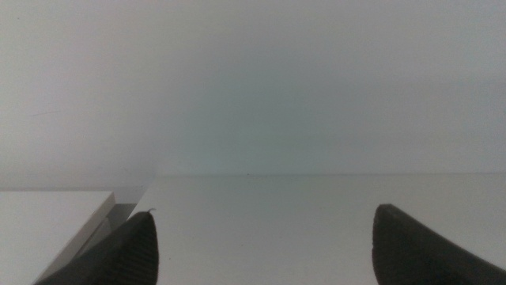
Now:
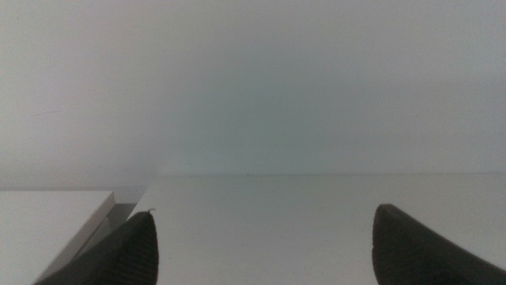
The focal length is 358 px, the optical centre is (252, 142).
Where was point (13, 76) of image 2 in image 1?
[13, 76]
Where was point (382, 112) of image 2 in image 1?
[382, 112]
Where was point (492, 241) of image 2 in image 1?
[492, 240]
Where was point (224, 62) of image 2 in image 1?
[224, 62]
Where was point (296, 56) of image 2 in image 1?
[296, 56]
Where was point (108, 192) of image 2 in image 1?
[108, 193]
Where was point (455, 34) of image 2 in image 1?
[454, 34]
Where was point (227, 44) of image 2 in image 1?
[227, 44]
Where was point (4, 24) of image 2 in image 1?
[4, 24]
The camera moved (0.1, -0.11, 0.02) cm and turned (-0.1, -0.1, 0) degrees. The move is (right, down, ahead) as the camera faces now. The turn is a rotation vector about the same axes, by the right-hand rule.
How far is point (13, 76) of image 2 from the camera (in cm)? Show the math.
Match in image 1: (13, 76)
Lens distortion: small
With the camera's turn undone = (13, 76) rotated by (0.1, 0.1, 0) degrees = (14, 75)
Parallax in x = 14 - 13 = 1 px, too small to triangulate
Depth by eye ≈ 61.8 cm
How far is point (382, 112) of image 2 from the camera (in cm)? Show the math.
Match in image 1: (382, 112)
Lens distortion: small
With the camera's turn undone = (382, 112) rotated by (0.1, 0.1, 0) degrees = (383, 111)
Parallax in x = 383 - 382 = 1 px, too small to triangulate
Depth by eye ≈ 61.6 cm
